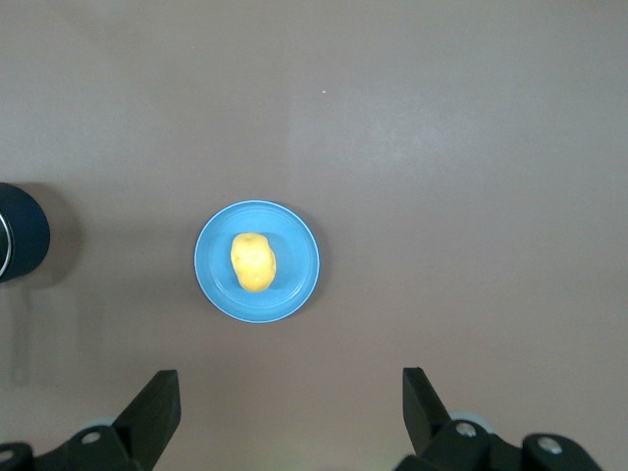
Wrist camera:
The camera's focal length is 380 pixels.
Prompt: Is the potato leftward or rightward of the gripper?
Response: Left.

Prompt: Find the distance between the potato and the camera. Give it in mm.
Response: Depth: 561 mm.

